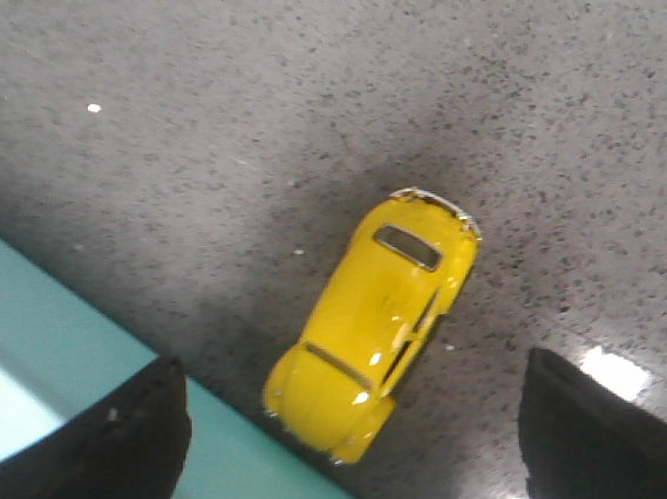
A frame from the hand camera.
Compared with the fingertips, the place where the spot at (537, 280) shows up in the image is higher.
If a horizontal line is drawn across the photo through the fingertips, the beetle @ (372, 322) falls above it.
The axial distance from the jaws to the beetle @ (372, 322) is 7.9 centimetres.
